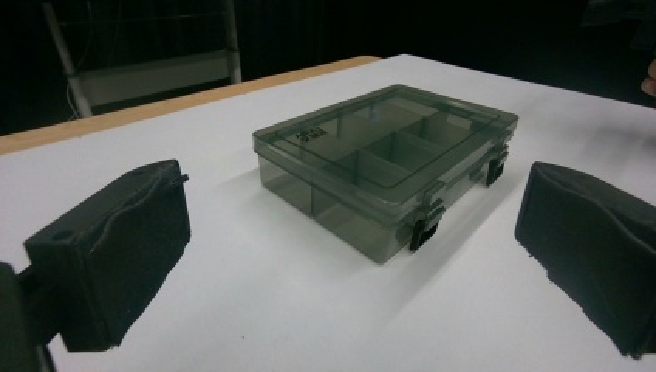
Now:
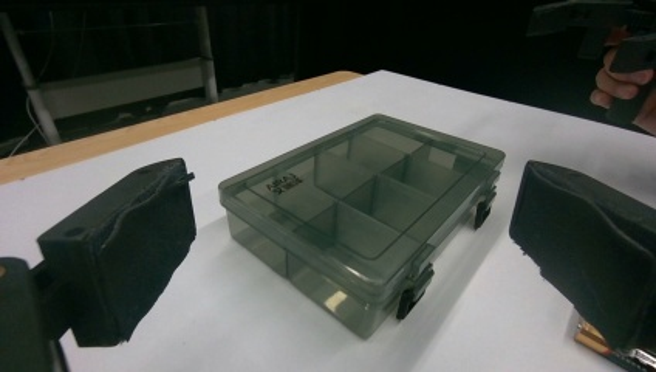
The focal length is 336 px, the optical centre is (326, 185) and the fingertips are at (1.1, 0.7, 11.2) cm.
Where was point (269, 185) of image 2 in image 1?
[298, 134]
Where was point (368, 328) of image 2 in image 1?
[383, 252]
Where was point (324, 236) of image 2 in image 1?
[346, 171]
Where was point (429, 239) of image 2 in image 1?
[440, 176]
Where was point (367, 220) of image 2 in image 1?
[385, 163]
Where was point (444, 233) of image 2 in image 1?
[456, 177]
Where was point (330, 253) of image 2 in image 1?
[351, 182]
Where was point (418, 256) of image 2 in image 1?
[430, 188]
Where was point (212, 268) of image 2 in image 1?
[245, 208]
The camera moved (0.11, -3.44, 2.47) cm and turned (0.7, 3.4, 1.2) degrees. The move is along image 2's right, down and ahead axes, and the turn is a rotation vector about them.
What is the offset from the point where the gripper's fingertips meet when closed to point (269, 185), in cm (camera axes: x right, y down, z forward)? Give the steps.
Same point in image 1: (298, 134)
Lens distortion: small
With the camera's turn undone = (298, 134) rotated by (-0.7, -3.4, -1.2) degrees = (277, 139)
Disparity in y = 139 − 185 = -46 px
Pixels from centre = 139 − 185 = -46 px
Depth = (focal length × move down − pixels from centre × move ahead) ÷ disparity = (336 × (-3.44) − (-46) × 2.47) ÷ (-46) = (-1155.84 − (-113.62)) ÷ (-46) = -1042.22 ÷ (-46) = 22.7 cm
Right of the camera = (x − centre x) × depth ÷ focal length = (269 − 326) × 22.7 ÷ 336 = -3.9 cm
Down from the camera = (y − centre y) × depth ÷ focal length = (185 − 185) × 22.7 ÷ 336 = 0.0 cm
Offset = (right, down, depth) − fingertips = (-3.9, 0.0, 22.7) − (1.1, 0.7, 11.2) = (-5.0, -0.7, 11.5) cm
Between the fingers? no
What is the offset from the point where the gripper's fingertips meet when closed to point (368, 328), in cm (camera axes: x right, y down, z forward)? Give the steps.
Same point in image 1: (383, 252)
Lens distortion: small
With the camera's turn undone = (383, 252) rotated by (-0.7, -3.4, -1.2) degrees = (364, 255)
Disparity in y = 255 − 328 = -73 px
Pixels from centre = 255 − 185 = 70 px
Depth = (focal length × move down − pixels from centre × move ahead) ÷ disparity = (336 × (-3.44) − 70 × 2.47) ÷ (-73) = (-1155.84 − 172.9) ÷ (-73) = -1328.74 ÷ (-73) = 18.2 cm
Right of the camera = (x − centre x) × depth ÷ focal length = (368 − 326) × 18.2 ÷ 336 = 2.3 cm
Down from the camera = (y − centre y) × depth ÷ focal length = (328 − 185) × 18.2 ÷ 336 = 7.7 cm
Offset = (right, down, depth) − fingertips = (2.3, 7.7, 18.2) − (1.1, 0.7, 11.2) = (1.2, 7.0, 7.0) cm
Between the fingers? no
